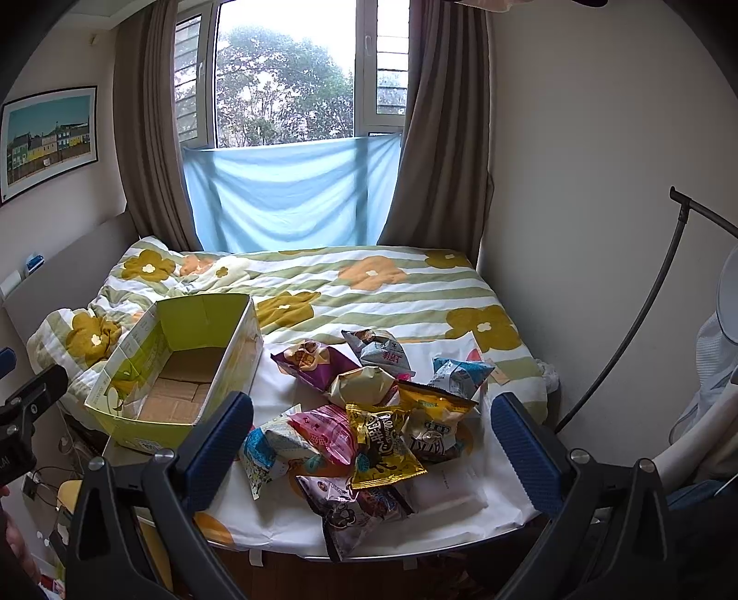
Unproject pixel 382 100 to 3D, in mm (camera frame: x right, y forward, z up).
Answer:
(75, 1218, 1156)

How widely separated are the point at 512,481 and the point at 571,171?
865mm

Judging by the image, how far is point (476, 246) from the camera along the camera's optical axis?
1415mm

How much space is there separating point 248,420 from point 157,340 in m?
0.543

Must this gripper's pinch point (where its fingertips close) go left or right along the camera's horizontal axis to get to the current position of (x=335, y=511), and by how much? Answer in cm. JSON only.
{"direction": "left", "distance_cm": 3.4}

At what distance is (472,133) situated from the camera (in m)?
1.130

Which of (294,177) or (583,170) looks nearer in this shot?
(583,170)

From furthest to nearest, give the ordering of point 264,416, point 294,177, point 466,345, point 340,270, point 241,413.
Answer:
point 294,177
point 340,270
point 466,345
point 264,416
point 241,413

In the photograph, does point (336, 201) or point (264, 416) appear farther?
point (336, 201)

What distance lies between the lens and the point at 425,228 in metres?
1.426

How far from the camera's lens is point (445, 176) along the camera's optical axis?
128.6 centimetres

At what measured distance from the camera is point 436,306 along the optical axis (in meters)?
0.937

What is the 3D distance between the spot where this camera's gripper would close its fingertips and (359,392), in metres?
0.254

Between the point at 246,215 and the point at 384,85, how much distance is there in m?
1.057

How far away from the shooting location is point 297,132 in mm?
1293

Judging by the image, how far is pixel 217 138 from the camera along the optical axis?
1.235m

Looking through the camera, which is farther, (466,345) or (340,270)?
(340,270)

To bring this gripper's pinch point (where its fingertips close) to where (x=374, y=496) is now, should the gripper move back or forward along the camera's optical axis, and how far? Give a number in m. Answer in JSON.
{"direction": "forward", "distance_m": 0.126}

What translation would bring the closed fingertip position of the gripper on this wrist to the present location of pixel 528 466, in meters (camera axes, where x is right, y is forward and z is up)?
(0.056, -0.049, -0.018)

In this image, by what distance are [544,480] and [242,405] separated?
117mm

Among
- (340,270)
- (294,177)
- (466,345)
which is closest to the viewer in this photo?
(466,345)

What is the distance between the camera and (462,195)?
131.7 centimetres

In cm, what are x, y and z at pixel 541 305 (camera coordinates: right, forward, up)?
(62.4, 89.4, 3.5)

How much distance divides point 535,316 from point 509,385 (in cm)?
42.9

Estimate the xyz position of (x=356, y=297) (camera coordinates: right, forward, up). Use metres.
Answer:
(-0.042, 0.990, 0.063)

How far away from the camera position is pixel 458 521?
25.8 centimetres

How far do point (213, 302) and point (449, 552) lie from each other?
543 mm
